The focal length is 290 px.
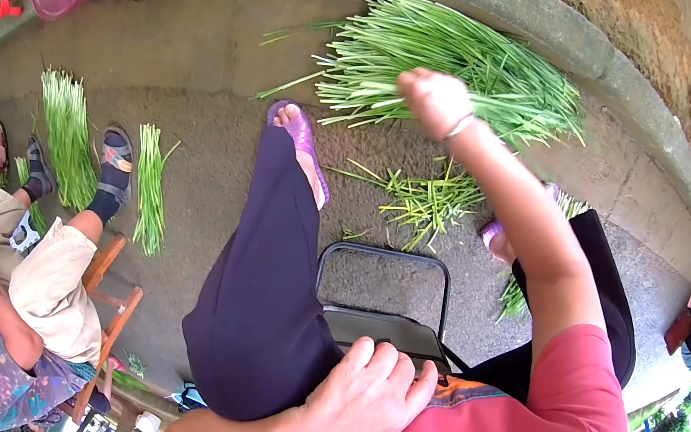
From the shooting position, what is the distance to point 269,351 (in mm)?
191

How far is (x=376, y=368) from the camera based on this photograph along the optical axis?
20.1 centimetres

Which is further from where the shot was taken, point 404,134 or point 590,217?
point 404,134

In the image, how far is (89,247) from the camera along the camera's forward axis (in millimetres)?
453

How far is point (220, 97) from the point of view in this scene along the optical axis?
20.41 inches

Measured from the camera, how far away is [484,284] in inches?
28.65

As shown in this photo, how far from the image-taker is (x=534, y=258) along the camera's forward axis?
25.4 cm

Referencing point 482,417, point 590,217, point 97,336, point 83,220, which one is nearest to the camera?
point 482,417

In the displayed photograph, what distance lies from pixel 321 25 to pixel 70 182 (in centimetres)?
83.7

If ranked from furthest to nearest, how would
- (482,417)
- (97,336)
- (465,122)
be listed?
(97,336), (465,122), (482,417)

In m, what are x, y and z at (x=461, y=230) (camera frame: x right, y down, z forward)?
(0.271, 0.030, 0.646)

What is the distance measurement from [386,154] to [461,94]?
267 millimetres

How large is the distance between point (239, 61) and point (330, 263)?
50.6 cm

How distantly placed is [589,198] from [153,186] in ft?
3.63

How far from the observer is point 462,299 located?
75.9 centimetres

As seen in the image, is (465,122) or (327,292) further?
(327,292)

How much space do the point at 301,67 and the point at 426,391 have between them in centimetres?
52.1

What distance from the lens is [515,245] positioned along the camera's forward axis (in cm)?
28.5

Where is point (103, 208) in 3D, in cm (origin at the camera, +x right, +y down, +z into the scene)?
(-57.5, -3.3, 52.8)

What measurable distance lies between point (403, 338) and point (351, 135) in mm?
413

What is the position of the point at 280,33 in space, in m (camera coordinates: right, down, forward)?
(-0.109, -0.335, 0.450)

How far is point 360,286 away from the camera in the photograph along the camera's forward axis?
0.76 m

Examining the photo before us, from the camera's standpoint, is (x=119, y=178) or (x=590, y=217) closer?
(x=590, y=217)
